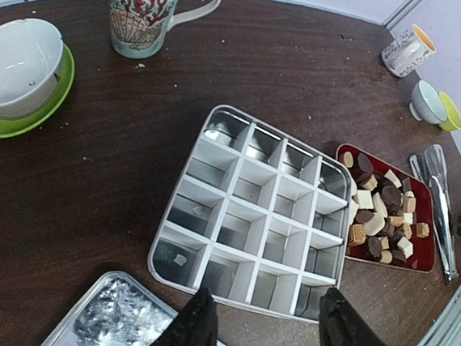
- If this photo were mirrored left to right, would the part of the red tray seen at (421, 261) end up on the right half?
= no
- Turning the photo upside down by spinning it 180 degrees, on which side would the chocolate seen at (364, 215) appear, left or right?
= left
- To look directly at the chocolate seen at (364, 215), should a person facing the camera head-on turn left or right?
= left
